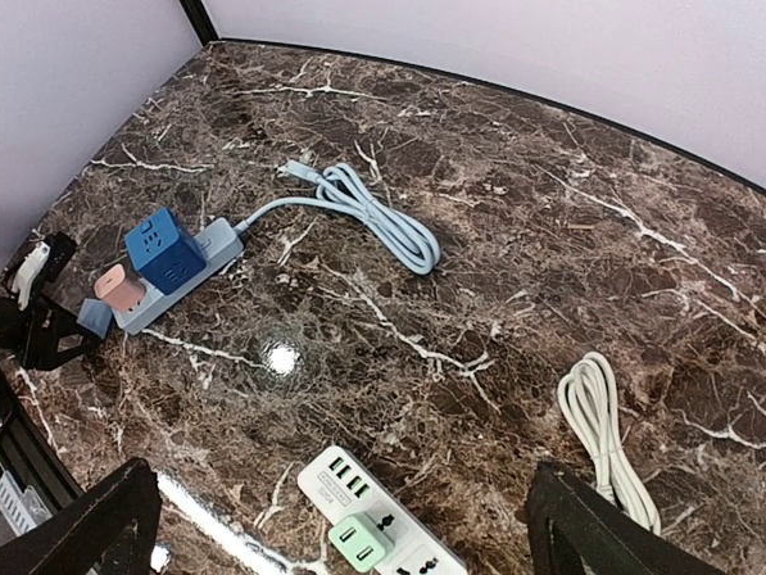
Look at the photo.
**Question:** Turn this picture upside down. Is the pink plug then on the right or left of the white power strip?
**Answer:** Right

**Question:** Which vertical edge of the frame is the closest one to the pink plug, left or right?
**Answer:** Left

